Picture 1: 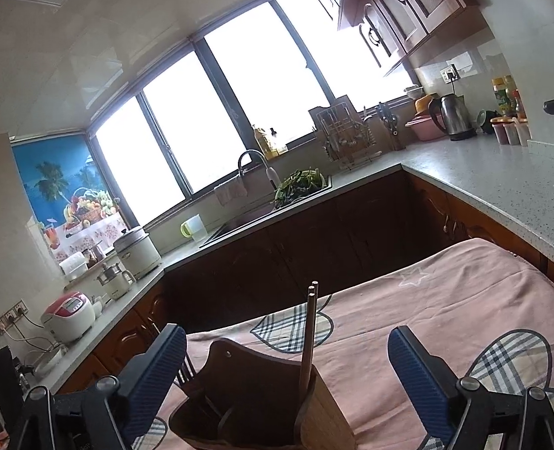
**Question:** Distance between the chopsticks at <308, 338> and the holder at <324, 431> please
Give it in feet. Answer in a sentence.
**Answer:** I get 0.3 ft.

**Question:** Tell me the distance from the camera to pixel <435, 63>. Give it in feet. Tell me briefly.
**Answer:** Looks like 4.0 ft.

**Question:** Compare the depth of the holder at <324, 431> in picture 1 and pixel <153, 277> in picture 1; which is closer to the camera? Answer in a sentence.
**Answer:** The holder at <324, 431> in picture 1 sits closer.

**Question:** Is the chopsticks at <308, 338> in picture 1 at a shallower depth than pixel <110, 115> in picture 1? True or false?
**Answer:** True

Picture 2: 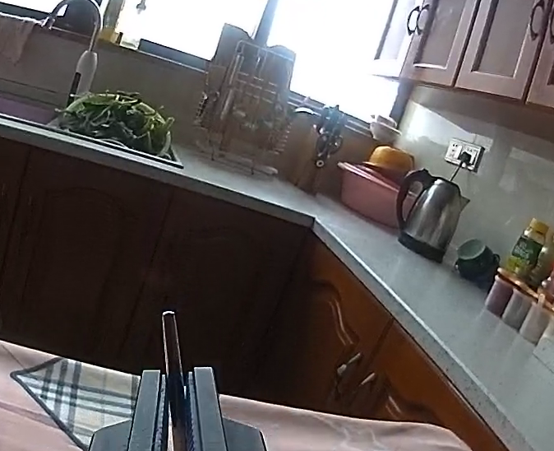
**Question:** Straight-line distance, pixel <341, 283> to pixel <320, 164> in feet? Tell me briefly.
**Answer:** Around 2.2 ft.

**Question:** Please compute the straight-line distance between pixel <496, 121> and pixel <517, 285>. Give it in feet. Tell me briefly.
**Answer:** Looks like 2.2 ft.

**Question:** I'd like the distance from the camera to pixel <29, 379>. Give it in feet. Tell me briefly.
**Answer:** 1.2 ft.

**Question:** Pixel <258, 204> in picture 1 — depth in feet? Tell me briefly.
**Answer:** Approximately 6.2 ft.

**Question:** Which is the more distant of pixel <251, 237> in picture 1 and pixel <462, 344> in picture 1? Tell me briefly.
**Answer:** Probably pixel <251, 237> in picture 1.

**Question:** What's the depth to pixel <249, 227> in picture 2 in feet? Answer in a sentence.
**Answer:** It's about 4.1 ft away.

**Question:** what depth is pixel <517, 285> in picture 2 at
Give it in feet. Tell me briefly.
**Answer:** 3.5 ft.

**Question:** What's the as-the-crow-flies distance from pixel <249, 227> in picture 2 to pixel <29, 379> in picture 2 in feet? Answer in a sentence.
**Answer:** I'd say 3.0 ft.

